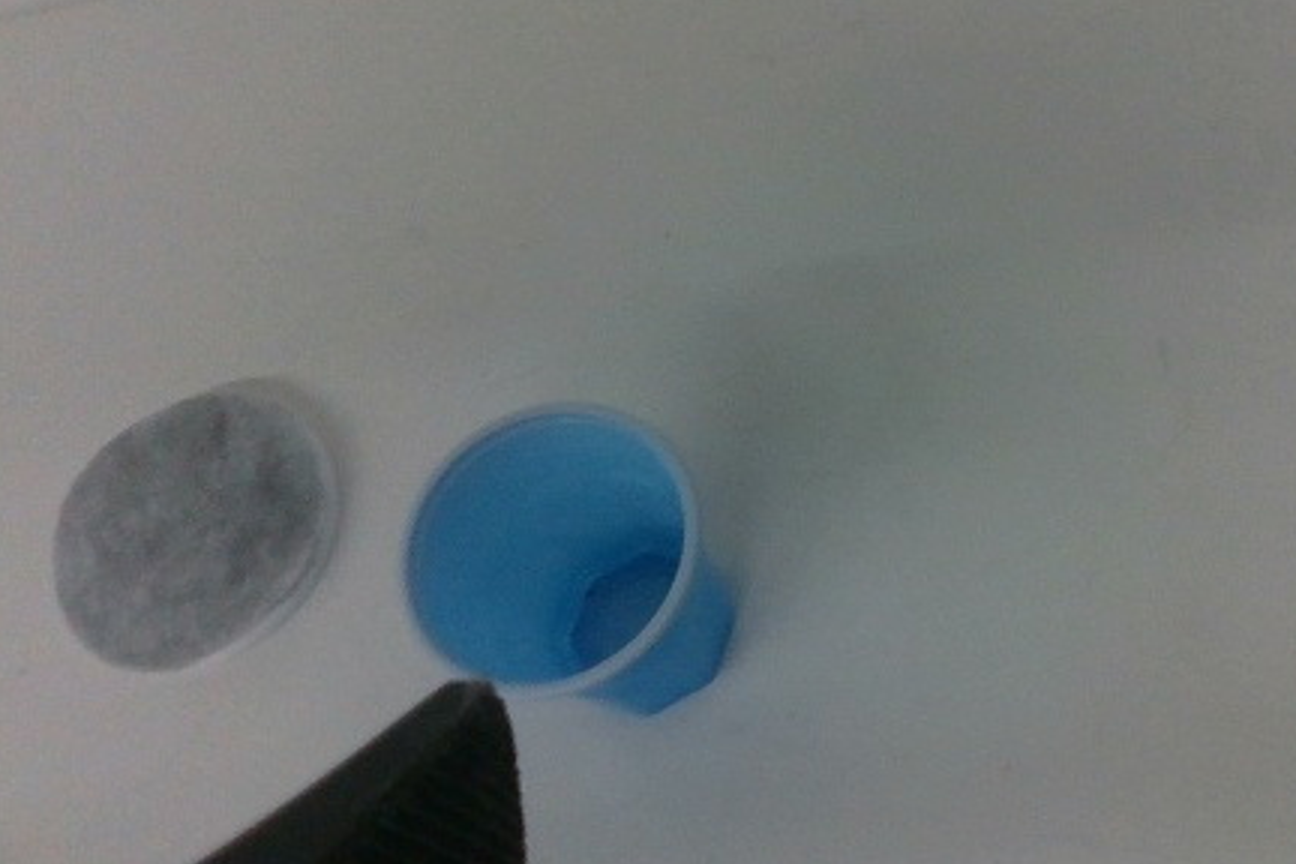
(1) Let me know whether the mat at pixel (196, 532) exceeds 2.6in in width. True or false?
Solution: true
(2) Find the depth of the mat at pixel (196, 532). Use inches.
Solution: 16.3in
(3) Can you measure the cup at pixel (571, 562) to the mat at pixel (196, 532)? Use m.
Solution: 0.132m
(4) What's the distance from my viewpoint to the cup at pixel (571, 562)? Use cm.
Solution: 36.5cm
